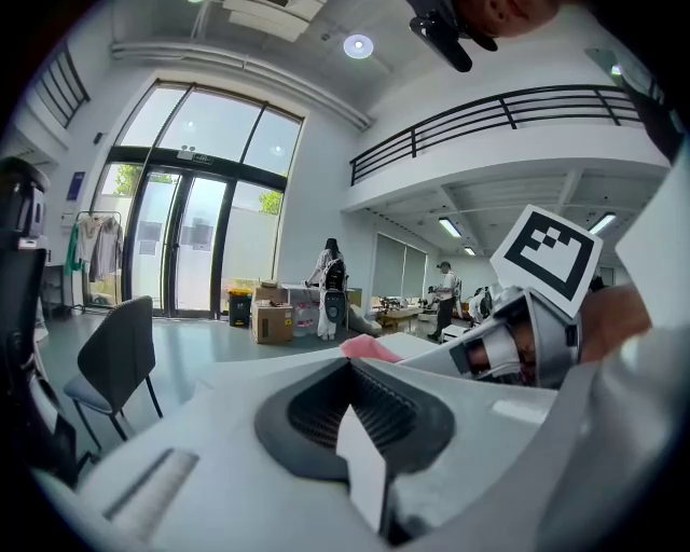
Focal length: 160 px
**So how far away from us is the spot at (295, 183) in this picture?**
2.57 meters

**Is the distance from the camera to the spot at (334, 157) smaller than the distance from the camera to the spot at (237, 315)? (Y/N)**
N

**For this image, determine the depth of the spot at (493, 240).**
3.64 meters

